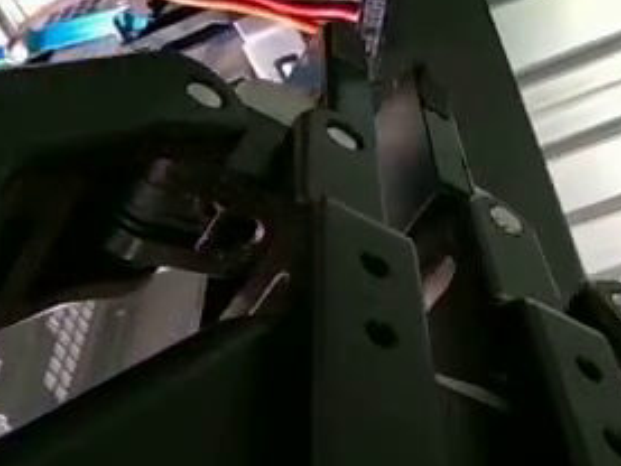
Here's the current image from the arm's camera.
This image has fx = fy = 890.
- how about pixel (191, 366), is it farther than 10 cm from the camera
A: Yes
B: No
- B
- closer to camera: pixel (418, 377) or pixel (545, 211)?
A: pixel (418, 377)
B: pixel (545, 211)
- A
- what is distance of pixel (180, 66) to the camera
A: 11.5 cm
B: 24.7 cm
C: 113.8 cm
D: 53.0 cm
- A
- what depth is pixel (415, 79) at
A: 15.4 cm
B: 4.8 cm
C: 8.5 cm
- A
- What distance is pixel (126, 115) from the camera at?
A: 3.1 cm
B: 10.0 cm
C: 5.6 cm
- B
- Straight-line distance, pixel (418, 377) to pixel (545, 211)?
A: 7.7 cm
B: 21.3 cm
C: 35.4 cm
D: 12.8 cm
- D
- Find the depth of pixel (379, 79).
A: 18.1 cm
B: 9.0 cm
C: 36.2 cm
- A
